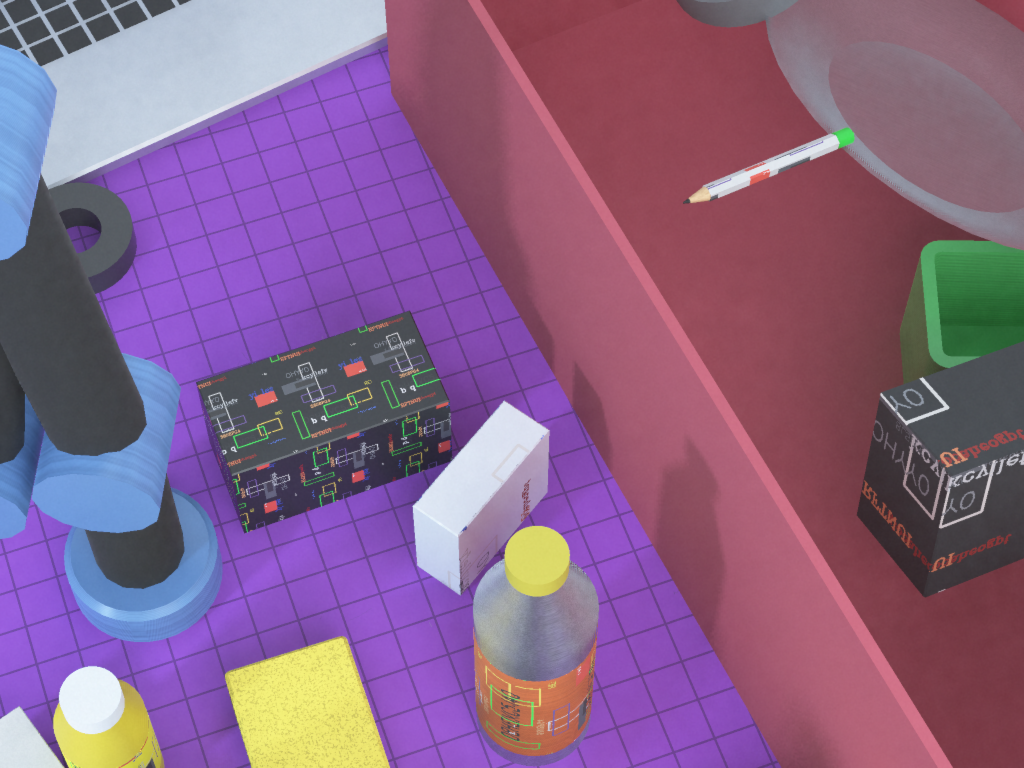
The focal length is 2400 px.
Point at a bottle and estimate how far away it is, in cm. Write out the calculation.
Position in the image: (104, 723)
Opposite edges: (54, 717), (148, 717)
Size in pixels = 148 − 54 = 94 px
Physical size ≈ 4.6 cm
Distance = focal length × physical size / size in pixels = 2400 × 4.6 / 94 = 117.4 cm
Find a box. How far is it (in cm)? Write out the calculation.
Position in the image: (481, 497)
Opposite edges: (422, 568), (541, 425)
Size in pixels = √((541 − 422)² + (568 − 425)²) = 186 px
Physical size ≈ 10.5 cm
Distance = focal length × physical size / size in pixels = 2400 × 10.5 / 186 = 135.5 cm
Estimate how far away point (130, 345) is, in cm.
138.3
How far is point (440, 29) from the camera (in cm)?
130.3
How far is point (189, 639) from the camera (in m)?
1.293
